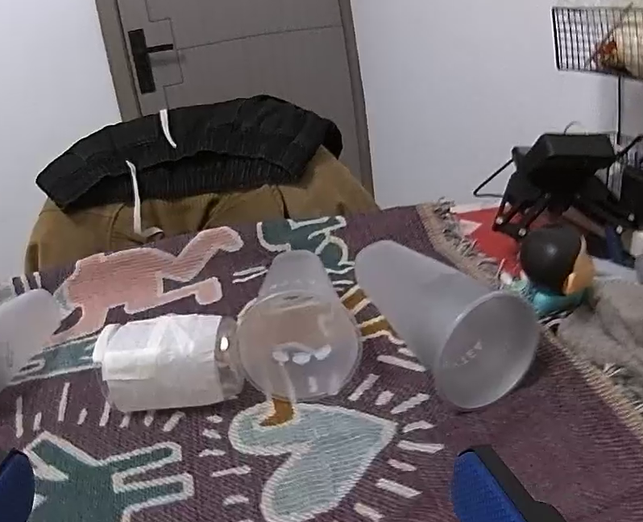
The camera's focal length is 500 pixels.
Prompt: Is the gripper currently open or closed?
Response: It is open.

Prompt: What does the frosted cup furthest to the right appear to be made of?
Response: It appears to be made of translucent plastic.

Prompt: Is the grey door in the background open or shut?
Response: The grey door is shut.

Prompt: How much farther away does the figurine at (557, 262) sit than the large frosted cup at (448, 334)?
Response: 8.2 centimeters

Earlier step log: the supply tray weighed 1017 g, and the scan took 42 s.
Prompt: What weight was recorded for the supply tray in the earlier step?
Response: The recorded weight of the supply tray was 1017 g.

